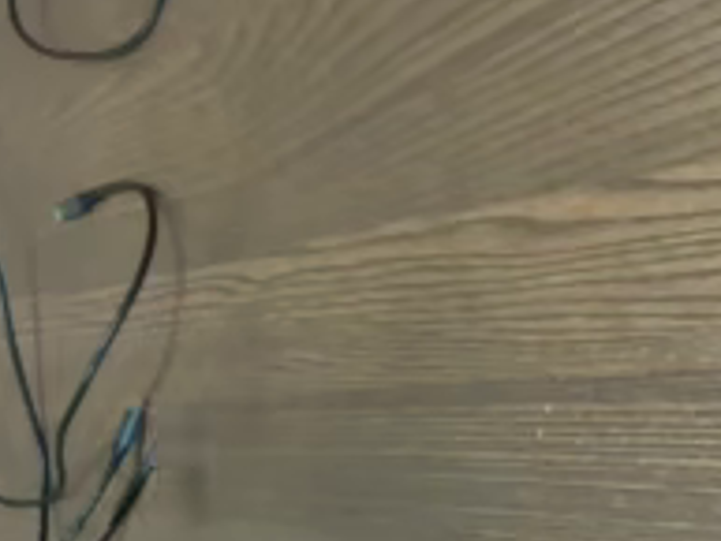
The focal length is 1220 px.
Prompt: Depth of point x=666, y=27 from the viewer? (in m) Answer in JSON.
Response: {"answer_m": 0.430}

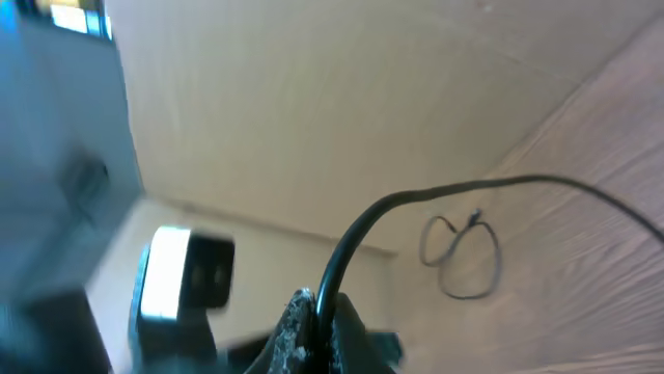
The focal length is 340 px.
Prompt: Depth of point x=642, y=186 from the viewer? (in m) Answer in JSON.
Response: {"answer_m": 0.425}

